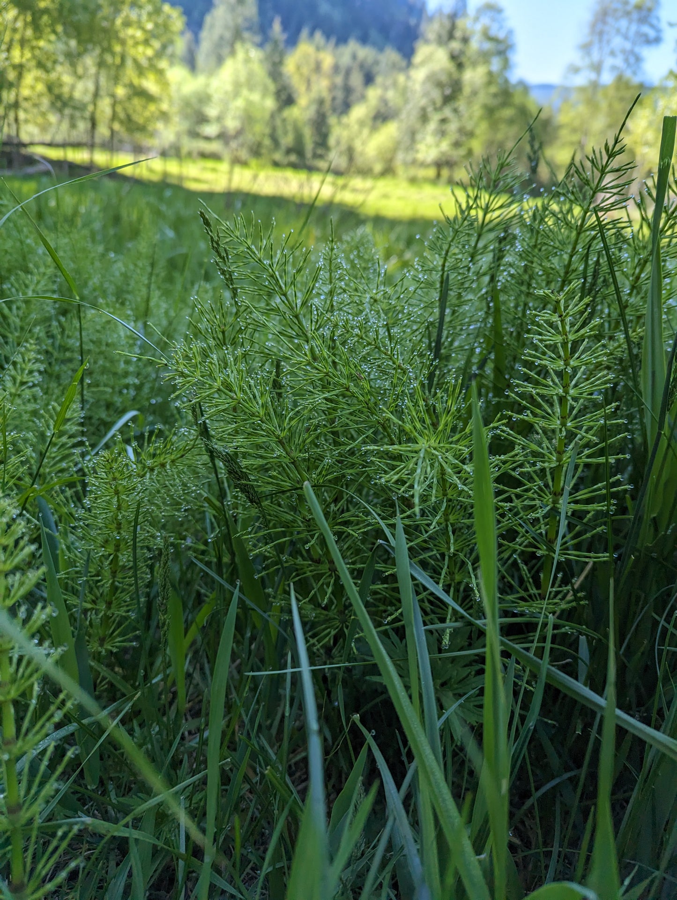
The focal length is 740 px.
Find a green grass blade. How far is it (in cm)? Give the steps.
Location: (622, 321)
Opposite edges: (595, 209), (645, 443)
Size in pixels = √((645 − 595)² + (443 − 209)²) = 239 px
Actual size ≈ 17.6 cm
Depth = focal length × actual size / size in pixels = 740 × 17.6 / 239 = 54.5 cm
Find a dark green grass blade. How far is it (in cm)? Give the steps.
Location: (655, 291)
Opposite edges: (650, 443), (666, 116)
Size in pixels = √((666 − 650)² + (443 − 116)²) = 327 px
Actual size ≈ 22.1 cm
Depth = focal length × actual size / size in pixels = 740 × 22.1 / 327 = 50.0 cm
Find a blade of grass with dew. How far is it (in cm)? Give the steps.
Location: (430, 701)
Opposite edges: (398, 515), (438, 896)
Size in pixels = √((438 − 398)² + (896 − 515)²) = 383 px
Actual size ≈ 20.2 cm
Depth = focal length × actual size / size in pixels = 740 × 20.2 / 383 = 39.0 cm
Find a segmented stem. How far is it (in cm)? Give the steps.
Location: (559, 448)
Opposite edges: (543, 597), (559, 297)
Size in pixels = √((559 − 543)² + (597 − 297)²) = 300 px
Actual size ≈ 19.6 cm
Depth = focal length × actual size / size in pixels = 740 × 19.6 / 300 = 48.3 cm
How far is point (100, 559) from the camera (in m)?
0.57
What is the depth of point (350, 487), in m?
0.55
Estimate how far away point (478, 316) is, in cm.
73.2
